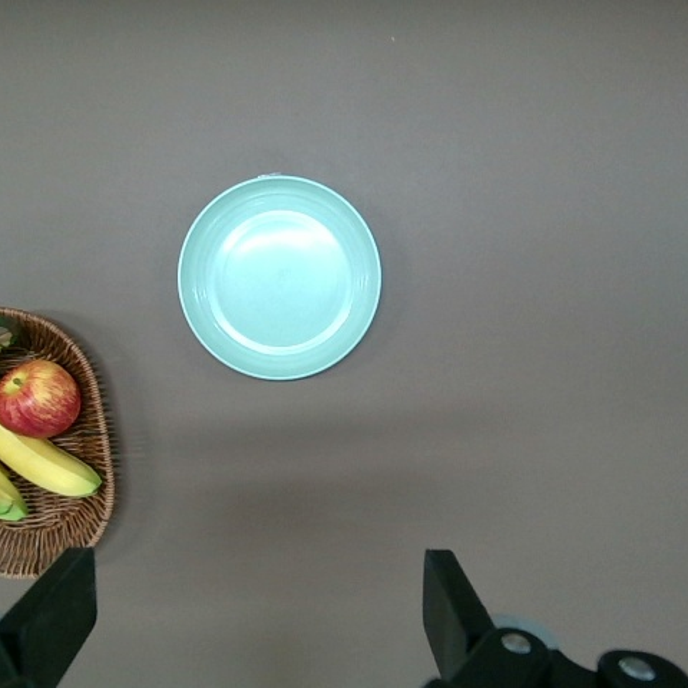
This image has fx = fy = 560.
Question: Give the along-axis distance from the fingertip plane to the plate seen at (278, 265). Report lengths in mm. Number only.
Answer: 406

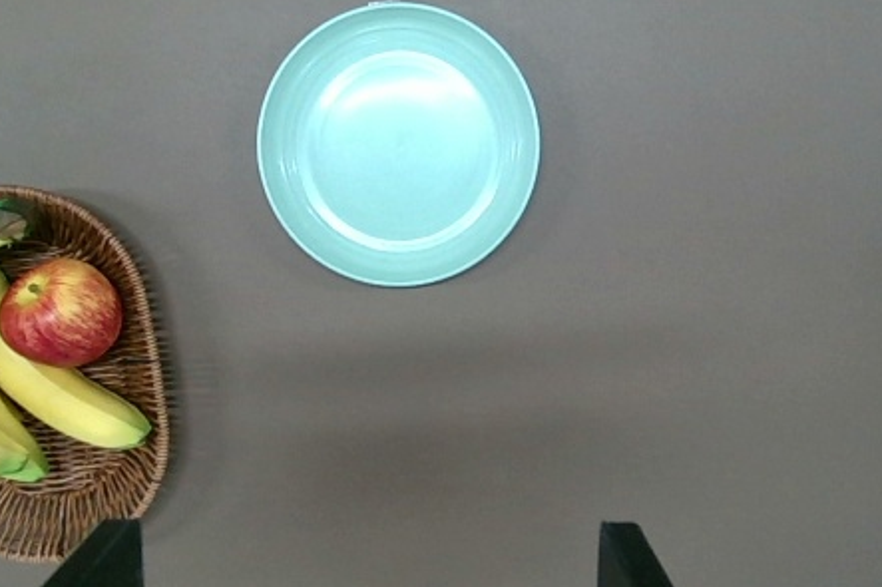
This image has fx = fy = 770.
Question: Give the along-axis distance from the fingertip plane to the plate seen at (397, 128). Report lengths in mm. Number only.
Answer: 406

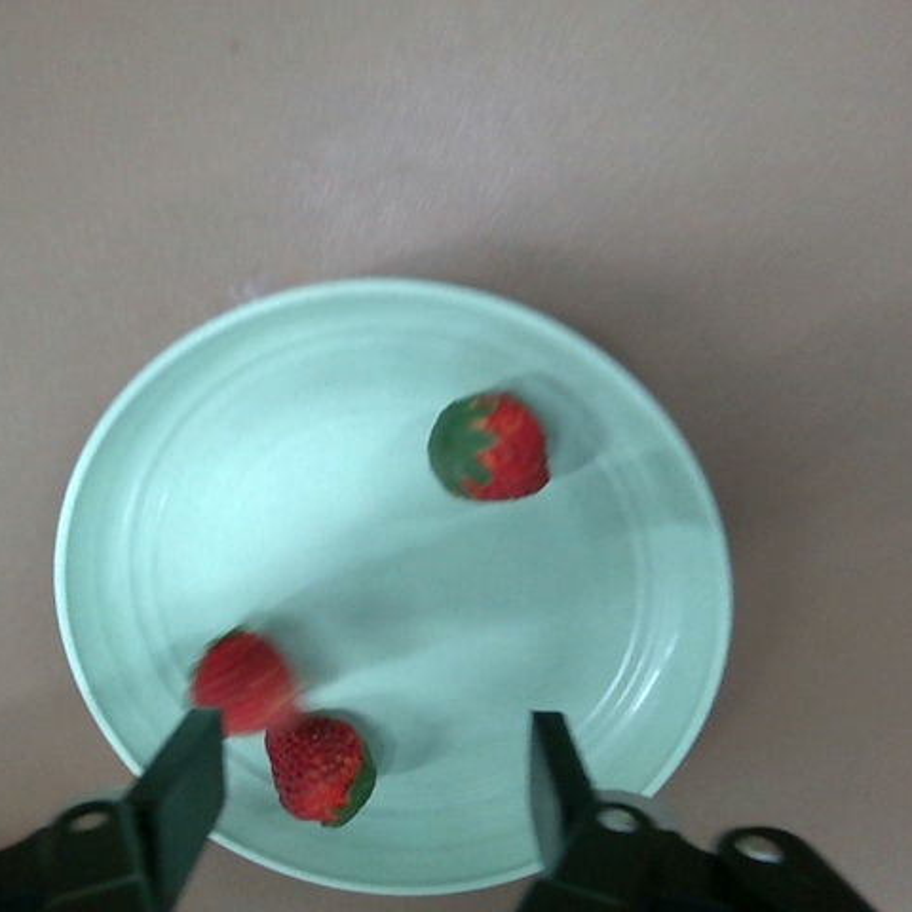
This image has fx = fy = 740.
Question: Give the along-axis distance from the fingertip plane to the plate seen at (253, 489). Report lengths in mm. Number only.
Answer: 69

